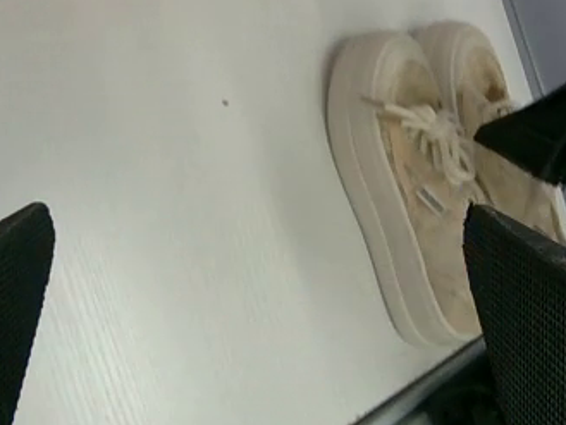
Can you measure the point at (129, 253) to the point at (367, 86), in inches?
8.3 inches
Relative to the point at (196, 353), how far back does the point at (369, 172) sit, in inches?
3.0 inches
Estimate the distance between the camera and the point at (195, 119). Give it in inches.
17.5 inches
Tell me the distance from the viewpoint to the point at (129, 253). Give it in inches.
15.9 inches
